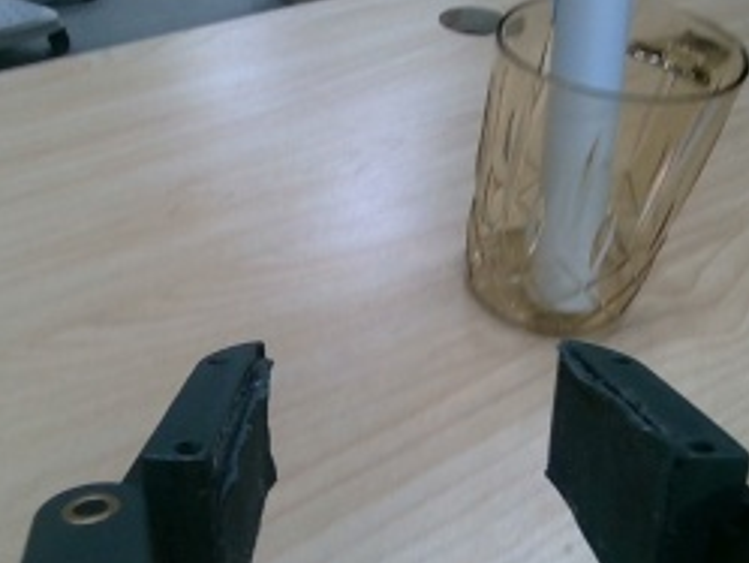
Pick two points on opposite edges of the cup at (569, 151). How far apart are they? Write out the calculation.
True span ~ 7.5 cm
Edges: (485, 109), (679, 206)
Apparent span = sqrt((679 - 485)**2 + (206 - 109)**2) = 217 px
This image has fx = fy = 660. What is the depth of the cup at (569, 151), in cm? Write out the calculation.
Depth = focal length * true span / apparent span = 660 * 7.5 / 217 = 22.8 cm
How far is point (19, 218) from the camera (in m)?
0.30
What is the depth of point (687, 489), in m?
0.07
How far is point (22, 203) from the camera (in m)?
0.31
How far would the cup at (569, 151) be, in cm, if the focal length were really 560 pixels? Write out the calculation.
Depth = focal length * true span / apparent span = 560 * 7.5 / 217 = 19.4 cm
